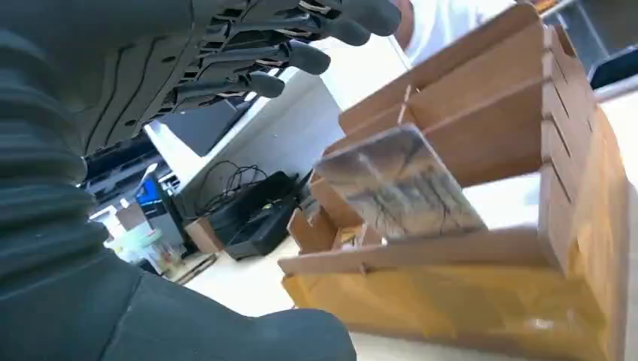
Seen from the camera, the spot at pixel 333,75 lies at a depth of 462 mm.
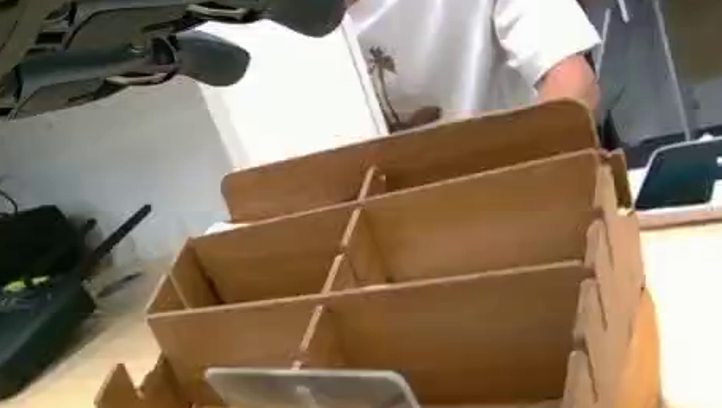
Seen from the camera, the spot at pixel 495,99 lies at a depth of 1023 mm.
